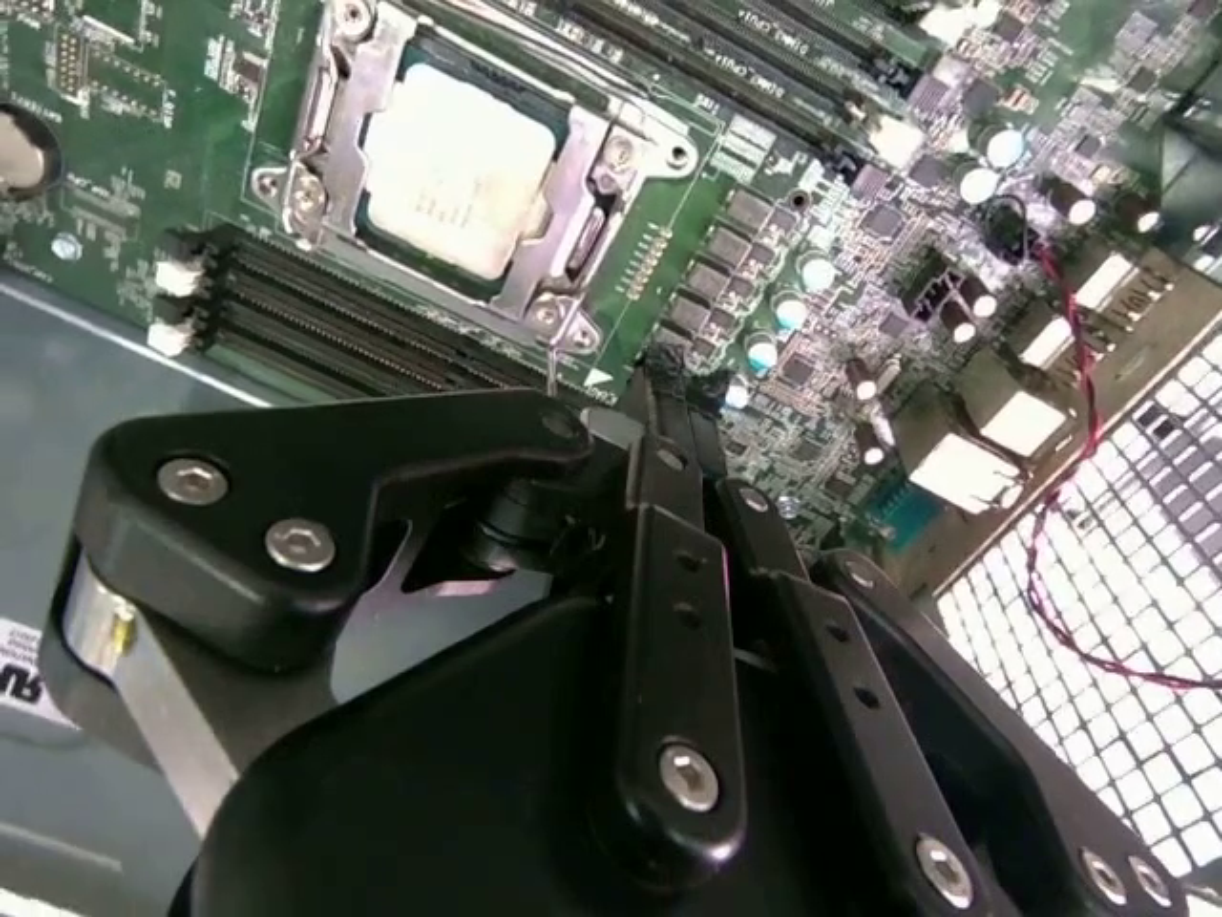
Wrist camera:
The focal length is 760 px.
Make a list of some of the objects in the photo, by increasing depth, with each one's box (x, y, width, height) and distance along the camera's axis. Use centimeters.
- metal mesh panel: [939, 336, 283, 539]; 15.7 cm
- cylindrical capacitor: [972, 124, 55, 46]; 17.1 cm
- black memory slot: [544, 0, 315, 155]; 17.2 cm
- cylindrical capacitor: [1046, 178, 52, 47]; 17.3 cm
- cylindrical capacitor: [1113, 191, 50, 44]; 17.4 cm
- cylindrical capacitor: [955, 160, 46, 46]; 17.6 cm
- cylindrical capacitor: [960, 275, 39, 44]; 18.7 cm
- cylindrical capacitor: [798, 252, 40, 42]; 19.1 cm
- cylindrical capacitor: [939, 300, 39, 44]; 19.2 cm
- green motherboard: [0, 0, 1218, 546]; 19.7 cm
- cylindrical capacitor: [773, 292, 37, 40]; 19.7 cm
- cylindrical capacitor: [844, 357, 34, 46]; 20.3 cm
- cylindrical capacitor: [745, 331, 34, 43]; 20.4 cm
- cylindrical capacitor: [724, 374, 26, 37]; 21.3 cm
- cylindrical capacitor: [855, 422, 31, 46]; 21.4 cm

